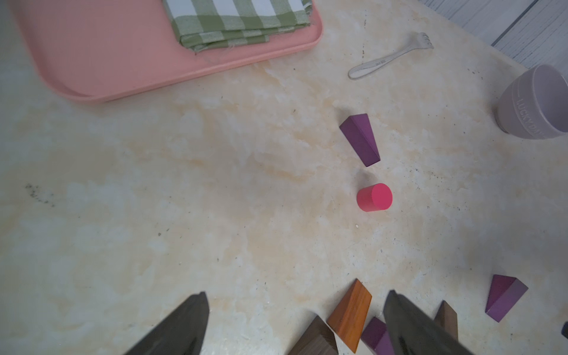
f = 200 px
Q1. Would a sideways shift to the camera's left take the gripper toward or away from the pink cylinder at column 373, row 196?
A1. away from

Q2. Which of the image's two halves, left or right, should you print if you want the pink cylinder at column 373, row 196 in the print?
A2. right

